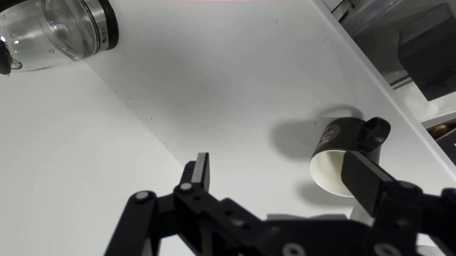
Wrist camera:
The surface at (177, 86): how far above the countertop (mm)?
0 millimetres
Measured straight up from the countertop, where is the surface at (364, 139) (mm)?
78 millimetres
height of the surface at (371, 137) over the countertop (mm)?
79 millimetres
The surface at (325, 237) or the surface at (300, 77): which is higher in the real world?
The surface at (325, 237)
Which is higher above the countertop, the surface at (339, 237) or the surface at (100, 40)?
The surface at (339, 237)
